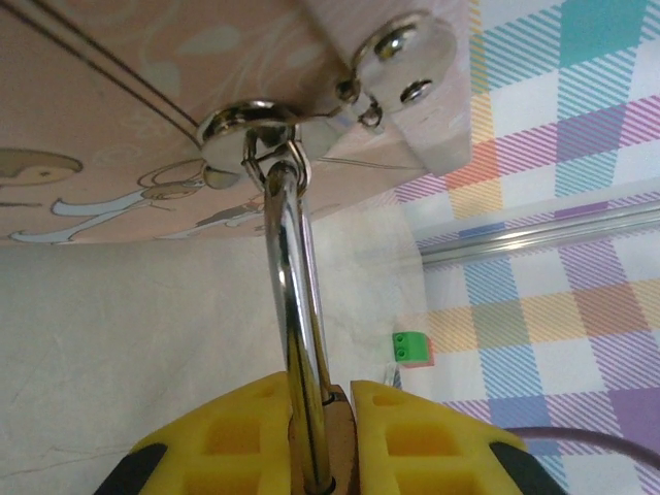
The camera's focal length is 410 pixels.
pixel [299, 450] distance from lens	6.6cm.
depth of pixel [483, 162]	66.1cm.
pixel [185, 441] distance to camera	6.4cm.
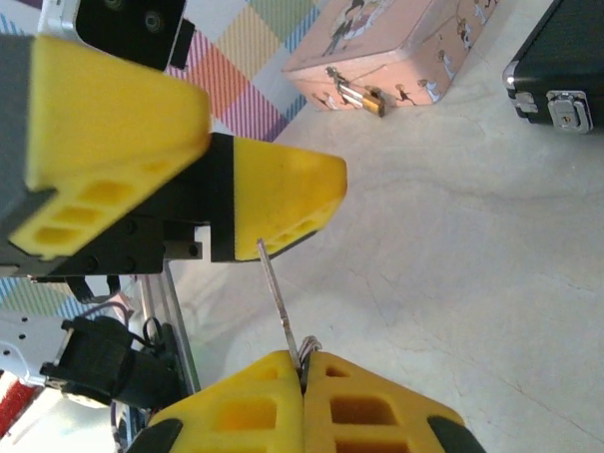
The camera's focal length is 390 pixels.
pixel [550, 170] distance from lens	32.4cm.
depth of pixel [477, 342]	29.0cm.
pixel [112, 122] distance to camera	8.1cm.
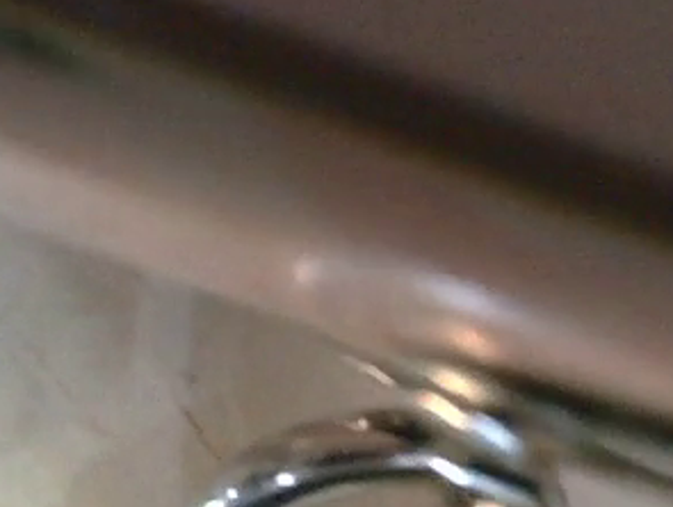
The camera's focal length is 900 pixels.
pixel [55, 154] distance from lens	9.9cm.
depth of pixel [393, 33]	10.5cm.
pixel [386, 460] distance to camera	6.9cm.
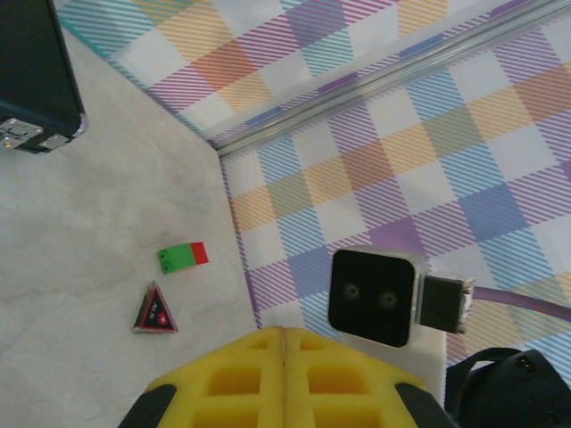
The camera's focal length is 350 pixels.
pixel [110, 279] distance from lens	36.3cm.
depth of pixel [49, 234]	31.4cm.
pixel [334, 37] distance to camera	62.4cm.
